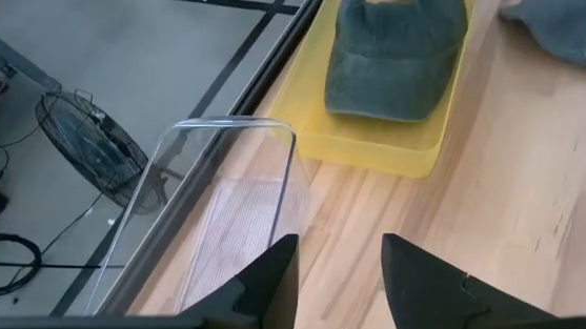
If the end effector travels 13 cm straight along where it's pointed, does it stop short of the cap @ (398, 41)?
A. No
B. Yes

B

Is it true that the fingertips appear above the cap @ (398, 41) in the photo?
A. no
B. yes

A

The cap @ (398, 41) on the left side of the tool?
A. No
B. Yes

A

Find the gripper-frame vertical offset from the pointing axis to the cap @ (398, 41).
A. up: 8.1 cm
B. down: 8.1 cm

A

